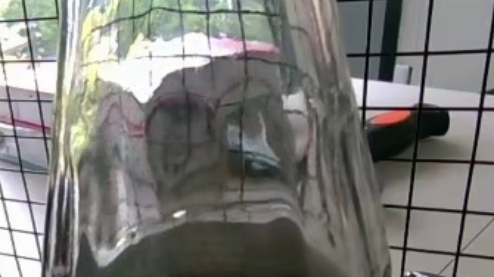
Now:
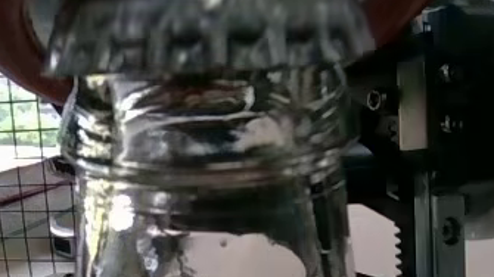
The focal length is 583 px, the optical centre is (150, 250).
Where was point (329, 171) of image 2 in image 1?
moved
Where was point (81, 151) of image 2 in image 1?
moved
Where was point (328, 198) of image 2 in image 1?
moved
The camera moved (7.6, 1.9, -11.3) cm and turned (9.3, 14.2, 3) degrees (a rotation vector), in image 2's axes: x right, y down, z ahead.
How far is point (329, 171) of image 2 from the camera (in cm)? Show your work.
In image 1: it moved, so can't triangulate
Depth: about 7.0 cm
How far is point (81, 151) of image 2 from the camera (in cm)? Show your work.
In image 1: it moved, so can't triangulate
Depth: about 7.2 cm
